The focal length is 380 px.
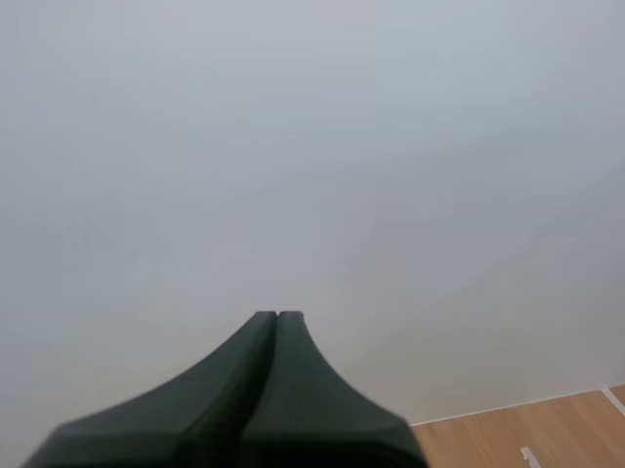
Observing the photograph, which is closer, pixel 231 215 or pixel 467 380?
pixel 231 215

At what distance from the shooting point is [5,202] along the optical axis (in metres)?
0.300

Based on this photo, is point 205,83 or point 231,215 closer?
point 205,83

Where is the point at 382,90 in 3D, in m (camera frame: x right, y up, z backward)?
(0.049, 0.113, -0.298)

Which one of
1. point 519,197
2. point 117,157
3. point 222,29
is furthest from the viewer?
point 519,197

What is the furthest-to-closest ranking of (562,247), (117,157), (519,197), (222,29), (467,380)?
(467,380) > (562,247) > (519,197) > (117,157) > (222,29)

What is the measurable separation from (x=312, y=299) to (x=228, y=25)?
26.1cm

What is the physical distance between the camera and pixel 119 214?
12.60 inches

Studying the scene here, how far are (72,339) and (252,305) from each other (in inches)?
7.27

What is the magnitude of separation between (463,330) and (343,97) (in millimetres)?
316

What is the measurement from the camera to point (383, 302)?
0.416 m

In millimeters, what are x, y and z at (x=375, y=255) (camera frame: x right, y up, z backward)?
(56, -23, -382)

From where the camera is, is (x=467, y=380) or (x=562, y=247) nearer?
(x=562, y=247)

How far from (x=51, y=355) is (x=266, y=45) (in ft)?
1.225

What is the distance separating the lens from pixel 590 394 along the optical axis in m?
0.563

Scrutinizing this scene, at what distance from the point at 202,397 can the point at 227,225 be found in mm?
285

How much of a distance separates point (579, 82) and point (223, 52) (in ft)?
0.966

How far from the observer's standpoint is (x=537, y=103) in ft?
1.064

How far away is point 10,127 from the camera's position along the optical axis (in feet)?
0.895

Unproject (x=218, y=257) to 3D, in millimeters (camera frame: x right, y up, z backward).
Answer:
(-95, -23, -357)

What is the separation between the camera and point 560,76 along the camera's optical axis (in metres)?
0.315

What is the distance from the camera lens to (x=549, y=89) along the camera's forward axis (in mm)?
319

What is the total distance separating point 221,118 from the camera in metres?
0.291
